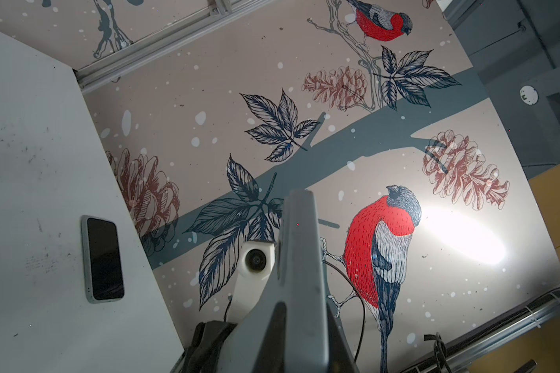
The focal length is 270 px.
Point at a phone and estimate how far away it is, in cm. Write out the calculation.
Position in the image: (103, 273)
Edges: (98, 218), (106, 301)
Span in the image = sqrt((106 - 98)^2 + (301 - 218)^2) = 83 px
Actual span ≈ 14.8 cm
Depth = focal length * actual span / span in the image = 270 * 14.8 / 83 = 48.1 cm
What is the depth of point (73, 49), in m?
0.639
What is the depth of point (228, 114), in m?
0.712
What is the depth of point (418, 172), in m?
0.684
